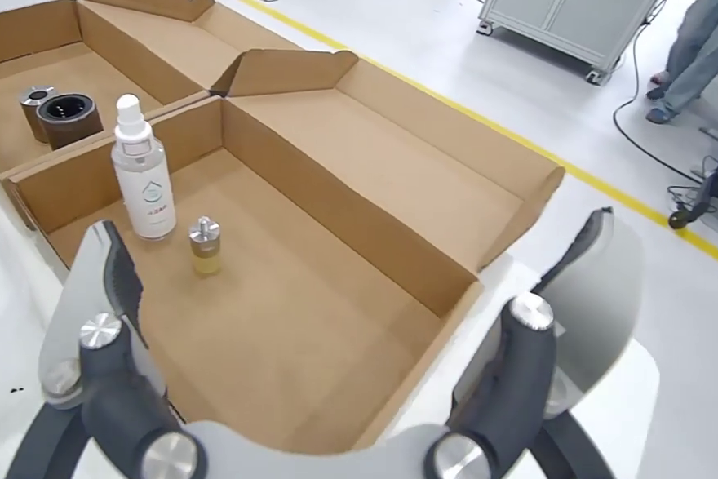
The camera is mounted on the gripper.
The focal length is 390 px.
Input: Any idea how wide the bottle at (138, 157) is?
Output: 4.0cm
